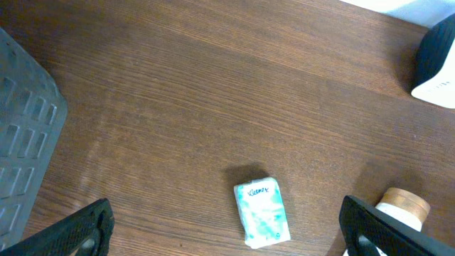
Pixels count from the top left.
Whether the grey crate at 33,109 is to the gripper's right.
No.

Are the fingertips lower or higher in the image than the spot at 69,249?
Higher.

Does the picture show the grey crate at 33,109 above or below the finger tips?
Above.

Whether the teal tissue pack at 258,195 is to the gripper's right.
Yes.

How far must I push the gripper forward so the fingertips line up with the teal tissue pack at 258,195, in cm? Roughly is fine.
15 centimeters.

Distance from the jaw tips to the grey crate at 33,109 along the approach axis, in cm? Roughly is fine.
13 centimeters.

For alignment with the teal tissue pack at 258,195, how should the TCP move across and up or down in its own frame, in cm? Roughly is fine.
Right: 4 centimeters and down: 12 centimeters.

